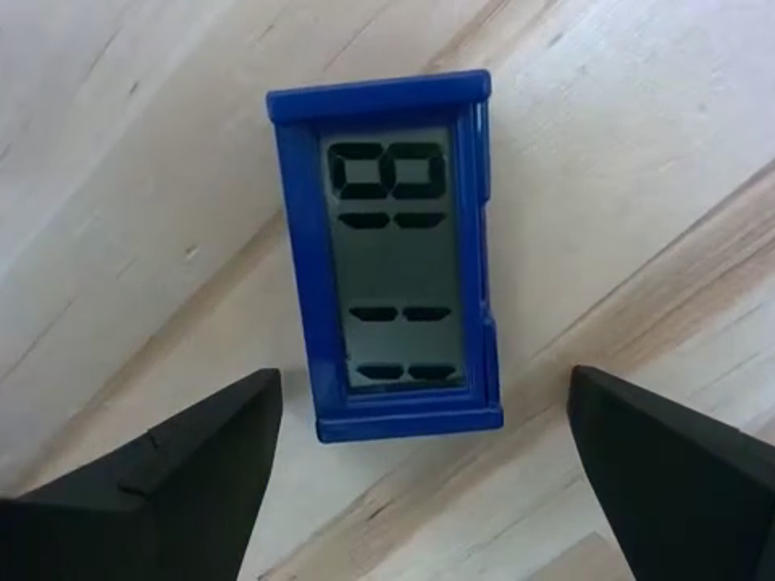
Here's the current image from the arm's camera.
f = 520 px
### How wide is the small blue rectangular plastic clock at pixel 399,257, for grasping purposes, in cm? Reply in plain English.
Best guess: 3.2cm.

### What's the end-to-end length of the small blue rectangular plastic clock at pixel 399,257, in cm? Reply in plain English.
I'd guess 6.0cm.

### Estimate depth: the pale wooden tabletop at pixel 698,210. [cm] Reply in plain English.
It's roughly 9.6cm from the lens.

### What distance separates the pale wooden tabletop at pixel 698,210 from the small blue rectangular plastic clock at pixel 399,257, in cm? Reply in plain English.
Around 5.7cm, point to point.

